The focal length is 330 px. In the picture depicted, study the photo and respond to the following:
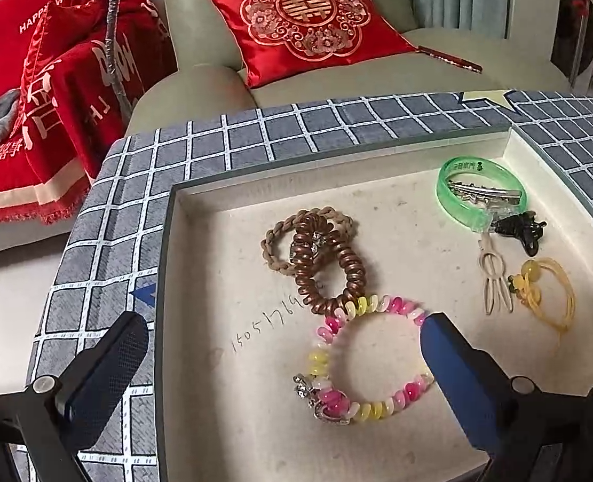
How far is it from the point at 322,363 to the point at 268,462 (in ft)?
0.187

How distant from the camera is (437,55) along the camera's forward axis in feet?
2.011

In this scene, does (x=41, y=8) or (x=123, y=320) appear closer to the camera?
(x=123, y=320)

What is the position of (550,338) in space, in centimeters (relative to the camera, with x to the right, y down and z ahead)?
(15.3, 6.1, 14.8)

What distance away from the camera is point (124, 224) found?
253mm

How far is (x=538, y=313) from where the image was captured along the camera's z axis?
15.3 centimetres

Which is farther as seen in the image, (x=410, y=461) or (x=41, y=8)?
(x=41, y=8)

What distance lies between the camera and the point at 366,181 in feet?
0.807

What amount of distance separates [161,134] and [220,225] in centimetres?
17.5

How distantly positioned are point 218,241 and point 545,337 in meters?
0.224

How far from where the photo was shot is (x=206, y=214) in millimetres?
238

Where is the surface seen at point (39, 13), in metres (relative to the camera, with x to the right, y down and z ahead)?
(-0.994, -0.867, 0.743)

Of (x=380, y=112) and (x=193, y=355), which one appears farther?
(x=380, y=112)

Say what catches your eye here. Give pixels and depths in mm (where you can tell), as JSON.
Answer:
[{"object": "bracelet", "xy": [369, 362]}, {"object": "brown hair tie", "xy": [329, 263]}, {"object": "tray", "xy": [227, 469], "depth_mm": 130}]

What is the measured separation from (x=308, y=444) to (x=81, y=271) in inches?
8.07

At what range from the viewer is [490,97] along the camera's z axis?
0.337 meters

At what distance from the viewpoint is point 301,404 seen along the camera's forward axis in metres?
0.150

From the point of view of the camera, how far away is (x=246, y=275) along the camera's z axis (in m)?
0.203
